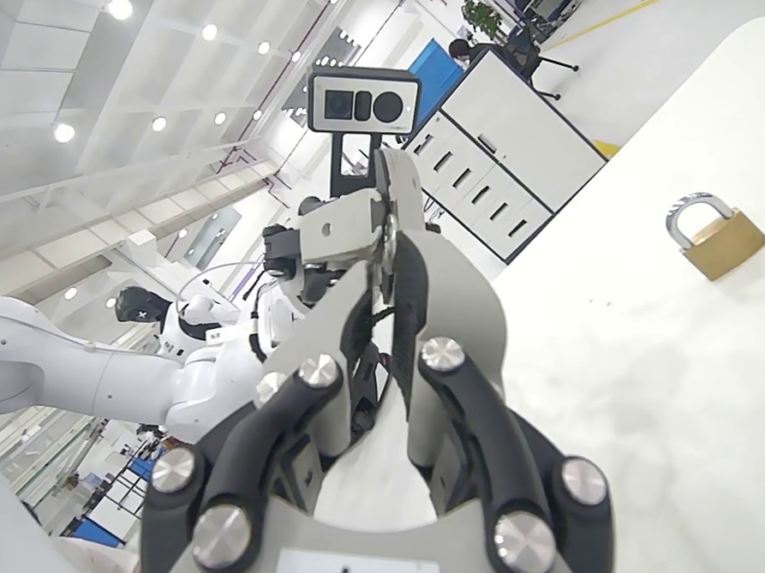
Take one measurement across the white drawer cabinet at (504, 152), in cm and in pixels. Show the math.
True size ≈ 72.5 cm
Opposite edges: (450, 214), (548, 103)
Size in the image = √((548 - 450)² + (214 - 103)²) = 148 px
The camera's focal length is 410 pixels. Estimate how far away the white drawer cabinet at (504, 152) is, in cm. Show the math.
Distance from the camera = focal length · true size / size in the image = 410 · 72.5 / 148 = 200.8 cm
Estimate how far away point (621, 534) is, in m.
0.22
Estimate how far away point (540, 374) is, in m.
0.38
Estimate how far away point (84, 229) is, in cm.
491.1
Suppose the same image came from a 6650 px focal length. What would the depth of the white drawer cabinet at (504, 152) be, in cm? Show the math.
Distance from the camera = focal length · true size / size in the image = 6650 · 72.5 / 148 = 3257.6 cm
